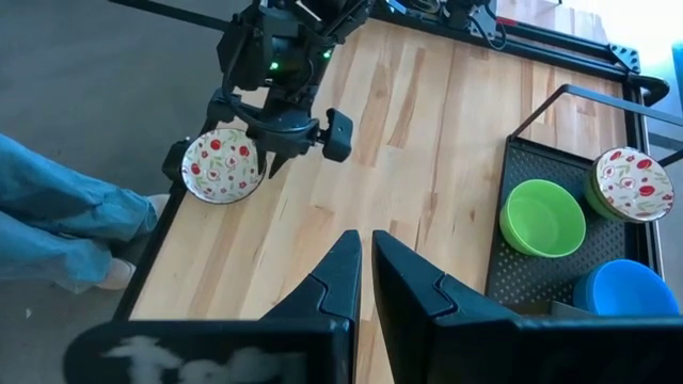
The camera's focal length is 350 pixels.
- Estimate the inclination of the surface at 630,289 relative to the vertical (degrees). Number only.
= 35
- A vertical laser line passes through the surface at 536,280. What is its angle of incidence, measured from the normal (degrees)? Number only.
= 1
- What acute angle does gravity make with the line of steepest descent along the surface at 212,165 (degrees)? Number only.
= 63
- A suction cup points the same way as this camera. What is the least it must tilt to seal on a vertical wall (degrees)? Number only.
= 67
